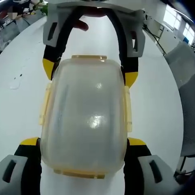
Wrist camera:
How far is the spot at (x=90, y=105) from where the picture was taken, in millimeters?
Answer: 110 mm
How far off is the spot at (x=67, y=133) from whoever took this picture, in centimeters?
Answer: 9.4 cm
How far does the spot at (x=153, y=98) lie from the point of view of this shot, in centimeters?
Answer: 18.6 cm
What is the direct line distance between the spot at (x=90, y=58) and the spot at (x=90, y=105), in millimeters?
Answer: 81 mm
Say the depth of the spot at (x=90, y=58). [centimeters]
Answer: 13.7 cm
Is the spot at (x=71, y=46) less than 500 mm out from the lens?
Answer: Yes
